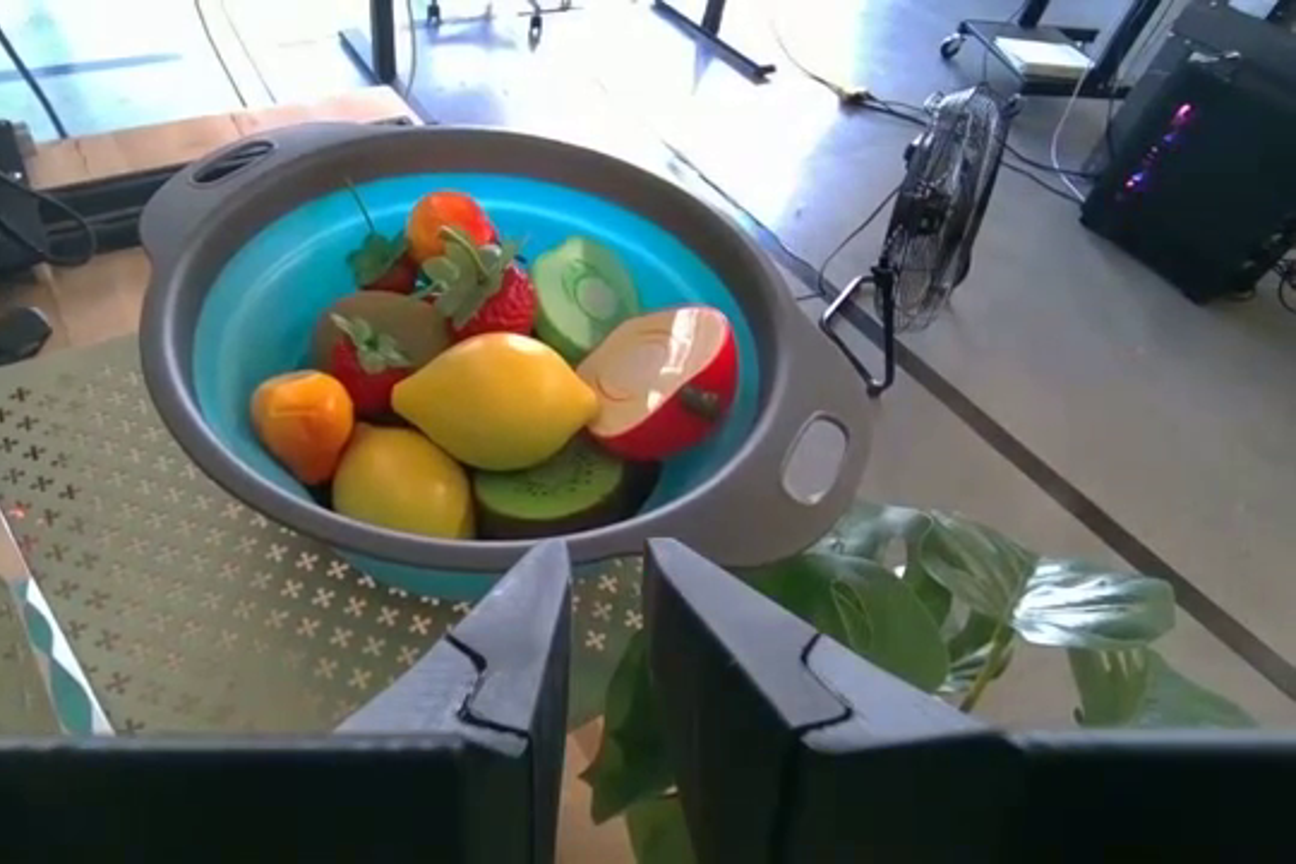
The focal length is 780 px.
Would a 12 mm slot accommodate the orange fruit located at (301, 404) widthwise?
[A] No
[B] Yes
A
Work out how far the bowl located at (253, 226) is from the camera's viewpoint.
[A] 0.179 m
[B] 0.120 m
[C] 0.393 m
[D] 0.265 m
D
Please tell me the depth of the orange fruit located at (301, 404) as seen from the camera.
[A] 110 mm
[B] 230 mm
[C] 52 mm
B
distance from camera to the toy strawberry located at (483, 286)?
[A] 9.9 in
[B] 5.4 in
A
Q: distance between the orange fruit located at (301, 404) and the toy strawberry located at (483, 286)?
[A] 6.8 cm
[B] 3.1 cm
A
